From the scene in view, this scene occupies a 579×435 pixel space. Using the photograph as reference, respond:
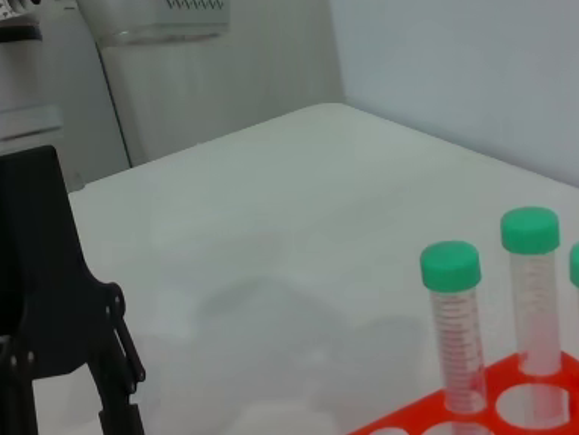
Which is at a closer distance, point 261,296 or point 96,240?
point 261,296

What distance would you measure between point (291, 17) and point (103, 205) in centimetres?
45.2

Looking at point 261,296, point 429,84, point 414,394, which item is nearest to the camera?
point 414,394

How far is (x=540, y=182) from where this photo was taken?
2.303 ft

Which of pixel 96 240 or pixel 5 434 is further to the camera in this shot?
pixel 96 240

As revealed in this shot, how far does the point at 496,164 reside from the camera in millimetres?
746

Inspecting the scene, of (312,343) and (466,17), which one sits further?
(466,17)

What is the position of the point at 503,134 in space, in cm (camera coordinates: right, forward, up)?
(17.2, 74.1, 6.7)

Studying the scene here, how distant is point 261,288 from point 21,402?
27.5cm

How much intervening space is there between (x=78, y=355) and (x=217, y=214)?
1.183 ft

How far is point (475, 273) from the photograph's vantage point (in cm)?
33.4

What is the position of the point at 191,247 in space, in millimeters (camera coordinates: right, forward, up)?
(-74, 695, -23)

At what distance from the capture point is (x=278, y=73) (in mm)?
1245

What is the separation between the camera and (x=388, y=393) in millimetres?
497

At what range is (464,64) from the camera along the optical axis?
751 mm

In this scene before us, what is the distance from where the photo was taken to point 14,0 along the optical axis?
13.61 inches

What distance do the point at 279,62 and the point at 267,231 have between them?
1.871 ft

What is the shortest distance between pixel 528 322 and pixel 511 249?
0.113 feet

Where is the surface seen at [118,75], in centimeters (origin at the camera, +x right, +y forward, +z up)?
(-38.7, 205.9, 32.3)

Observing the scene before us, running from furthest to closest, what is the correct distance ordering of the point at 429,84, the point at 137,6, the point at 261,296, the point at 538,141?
the point at 429,84 → the point at 538,141 → the point at 261,296 → the point at 137,6

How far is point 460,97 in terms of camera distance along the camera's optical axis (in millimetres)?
777

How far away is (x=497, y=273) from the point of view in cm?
59.2

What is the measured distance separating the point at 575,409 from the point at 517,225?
78 millimetres
